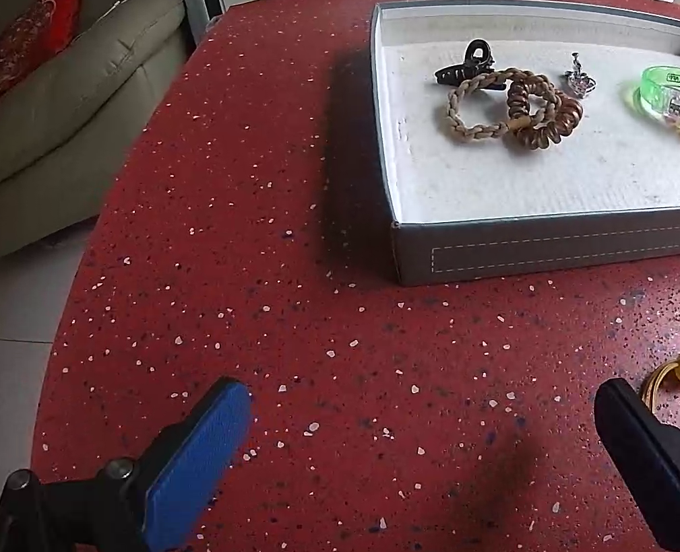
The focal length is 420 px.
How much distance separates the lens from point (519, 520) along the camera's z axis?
0.353ft

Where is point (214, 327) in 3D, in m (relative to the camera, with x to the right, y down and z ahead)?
(-0.054, 0.022, 0.172)

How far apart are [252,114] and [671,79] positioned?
0.29 m

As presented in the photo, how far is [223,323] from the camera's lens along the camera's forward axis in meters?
0.17

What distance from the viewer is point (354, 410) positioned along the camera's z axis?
5.55 inches

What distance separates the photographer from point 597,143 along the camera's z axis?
183 mm

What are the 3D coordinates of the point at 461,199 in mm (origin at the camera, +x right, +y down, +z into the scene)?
(54, -35, 179)

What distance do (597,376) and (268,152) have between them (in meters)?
0.20

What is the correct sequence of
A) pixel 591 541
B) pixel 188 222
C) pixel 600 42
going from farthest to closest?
pixel 600 42 > pixel 188 222 > pixel 591 541

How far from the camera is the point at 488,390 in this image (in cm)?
13.4

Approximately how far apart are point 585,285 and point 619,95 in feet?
0.51

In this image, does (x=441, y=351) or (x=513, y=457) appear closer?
(x=513, y=457)

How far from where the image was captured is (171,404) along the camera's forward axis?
0.16 m

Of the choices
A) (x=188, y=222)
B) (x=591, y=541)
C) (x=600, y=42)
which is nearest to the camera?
(x=591, y=541)

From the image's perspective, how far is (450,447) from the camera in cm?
12.7

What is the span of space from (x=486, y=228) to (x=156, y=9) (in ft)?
3.19

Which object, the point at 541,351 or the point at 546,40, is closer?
the point at 541,351

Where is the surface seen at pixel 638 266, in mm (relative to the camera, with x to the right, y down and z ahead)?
(127, -3, 145)

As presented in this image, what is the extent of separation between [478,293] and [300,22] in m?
0.32

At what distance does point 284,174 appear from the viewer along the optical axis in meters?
0.21

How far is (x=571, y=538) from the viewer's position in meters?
0.10

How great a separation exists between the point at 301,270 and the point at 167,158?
14.1 cm
